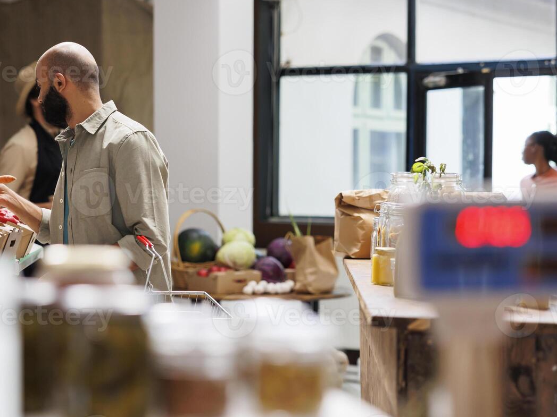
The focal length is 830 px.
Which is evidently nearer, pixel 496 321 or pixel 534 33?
pixel 496 321

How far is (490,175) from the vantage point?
5.26 meters

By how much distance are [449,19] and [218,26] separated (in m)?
1.61

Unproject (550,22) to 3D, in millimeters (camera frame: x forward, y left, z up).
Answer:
(5304, -1725, 1181)

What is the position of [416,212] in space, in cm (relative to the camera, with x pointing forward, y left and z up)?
(74, -12, 0)

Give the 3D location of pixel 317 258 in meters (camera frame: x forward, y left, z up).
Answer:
(4.55, -0.21, -0.27)

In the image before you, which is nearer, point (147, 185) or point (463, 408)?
point (463, 408)

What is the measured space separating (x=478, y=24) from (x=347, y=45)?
880 millimetres

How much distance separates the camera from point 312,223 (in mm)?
5717

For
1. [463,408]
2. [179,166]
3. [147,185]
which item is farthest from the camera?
[179,166]

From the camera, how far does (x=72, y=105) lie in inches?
102

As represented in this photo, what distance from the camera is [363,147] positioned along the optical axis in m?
5.80

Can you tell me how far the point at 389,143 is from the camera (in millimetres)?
5750

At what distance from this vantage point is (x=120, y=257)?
0.86 metres

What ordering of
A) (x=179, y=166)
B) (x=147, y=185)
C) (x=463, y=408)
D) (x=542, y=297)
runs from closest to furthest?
(x=463, y=408) < (x=542, y=297) < (x=147, y=185) < (x=179, y=166)

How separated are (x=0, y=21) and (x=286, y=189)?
7.40ft

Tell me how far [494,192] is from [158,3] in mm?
3712

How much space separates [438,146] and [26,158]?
2.69m

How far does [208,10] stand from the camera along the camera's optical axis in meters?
4.98

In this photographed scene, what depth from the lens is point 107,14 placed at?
17.4ft

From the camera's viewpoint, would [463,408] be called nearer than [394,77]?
Yes

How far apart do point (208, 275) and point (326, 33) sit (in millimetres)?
2184

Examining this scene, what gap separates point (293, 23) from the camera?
5.83m
